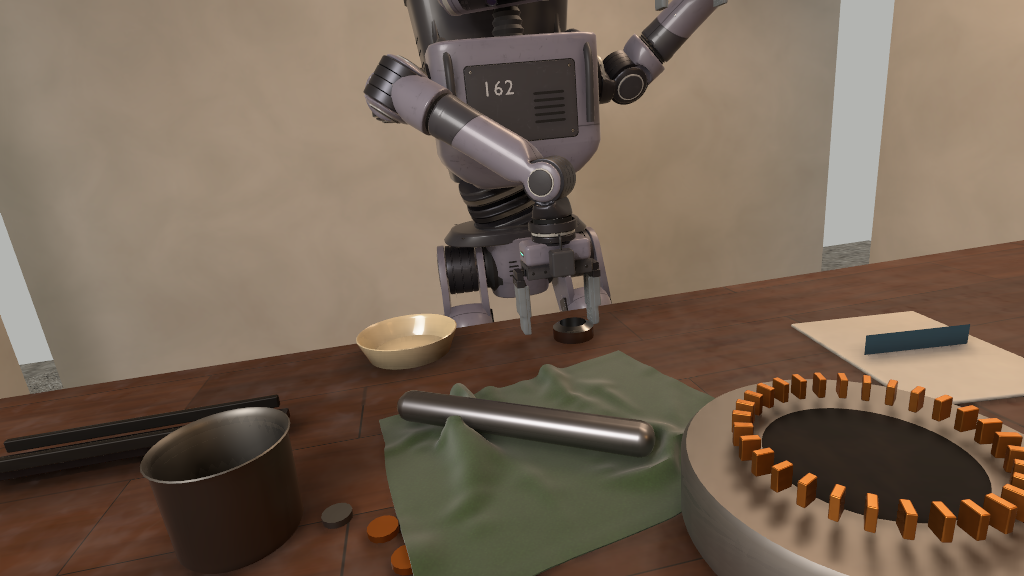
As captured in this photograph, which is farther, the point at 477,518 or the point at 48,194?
the point at 48,194

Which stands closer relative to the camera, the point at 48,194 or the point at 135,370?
the point at 48,194

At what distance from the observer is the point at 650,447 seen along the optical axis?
0.51 metres

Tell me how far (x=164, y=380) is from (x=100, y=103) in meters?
2.05

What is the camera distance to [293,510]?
46.0cm

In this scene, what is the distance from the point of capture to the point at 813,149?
2.92 metres

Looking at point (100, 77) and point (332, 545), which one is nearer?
point (332, 545)

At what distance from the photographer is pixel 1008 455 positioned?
1.189 ft

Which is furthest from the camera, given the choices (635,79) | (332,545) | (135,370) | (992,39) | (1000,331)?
(135,370)

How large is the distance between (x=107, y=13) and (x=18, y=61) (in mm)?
389

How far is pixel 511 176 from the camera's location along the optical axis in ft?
2.49

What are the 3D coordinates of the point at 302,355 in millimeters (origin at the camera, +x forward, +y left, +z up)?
(851, 325, -105)

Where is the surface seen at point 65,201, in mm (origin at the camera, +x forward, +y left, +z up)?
(2300, 1874, 363)

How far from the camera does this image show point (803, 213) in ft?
9.88

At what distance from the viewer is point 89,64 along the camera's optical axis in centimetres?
219.1

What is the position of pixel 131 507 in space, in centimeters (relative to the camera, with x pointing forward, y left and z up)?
(51.8, 36.0, -20.7)

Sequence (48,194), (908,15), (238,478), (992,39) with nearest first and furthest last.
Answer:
(238,478) < (992,39) < (908,15) < (48,194)

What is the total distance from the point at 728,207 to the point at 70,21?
304.0 centimetres

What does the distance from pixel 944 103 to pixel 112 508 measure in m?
2.63

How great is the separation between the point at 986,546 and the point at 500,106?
0.96 m

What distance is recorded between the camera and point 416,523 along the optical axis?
45.8cm

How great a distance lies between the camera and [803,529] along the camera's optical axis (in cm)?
34.1

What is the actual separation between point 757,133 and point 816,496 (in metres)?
2.85
